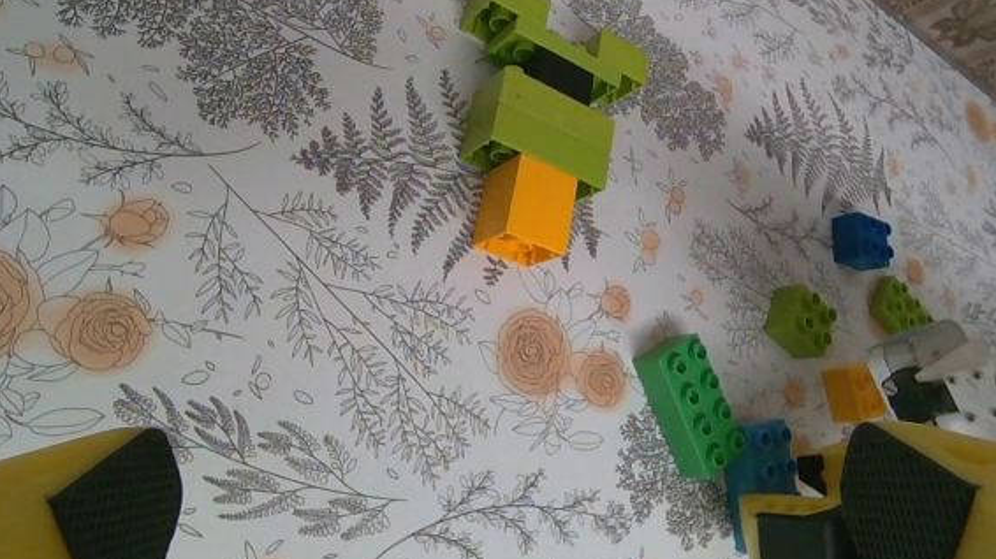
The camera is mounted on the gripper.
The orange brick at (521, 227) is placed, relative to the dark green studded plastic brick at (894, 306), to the left in this shot.
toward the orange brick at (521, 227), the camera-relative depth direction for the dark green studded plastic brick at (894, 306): closer
